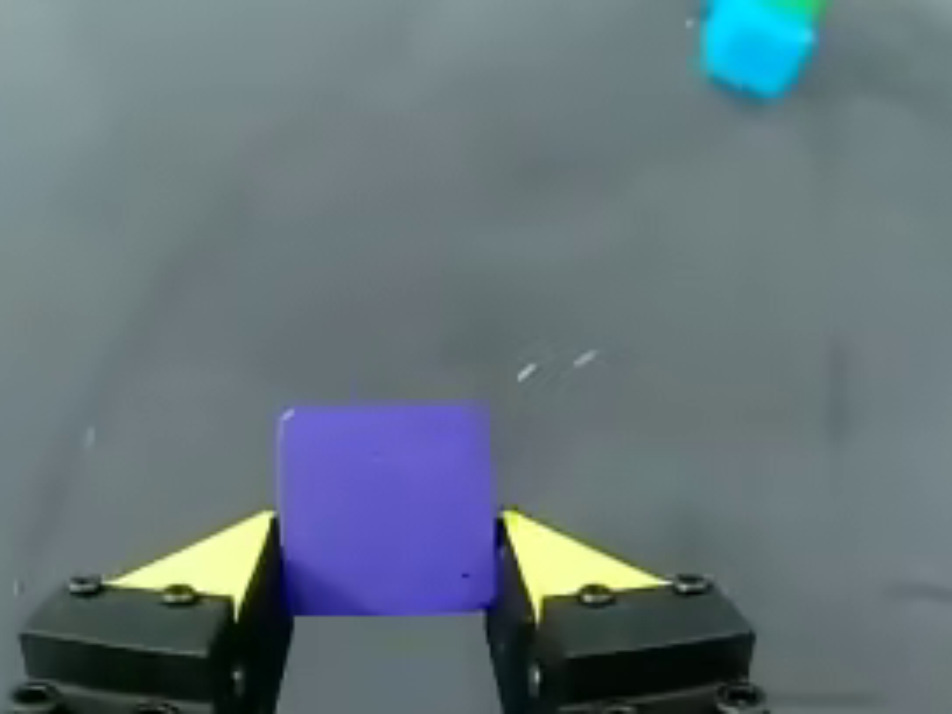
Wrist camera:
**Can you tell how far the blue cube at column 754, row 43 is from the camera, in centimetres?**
23 cm from the camera.

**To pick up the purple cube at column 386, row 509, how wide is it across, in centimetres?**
Roughly 3 cm.

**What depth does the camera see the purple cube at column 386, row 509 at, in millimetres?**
The purple cube at column 386, row 509 sits about 93 mm away.

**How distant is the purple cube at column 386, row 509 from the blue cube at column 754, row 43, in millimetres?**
217 mm

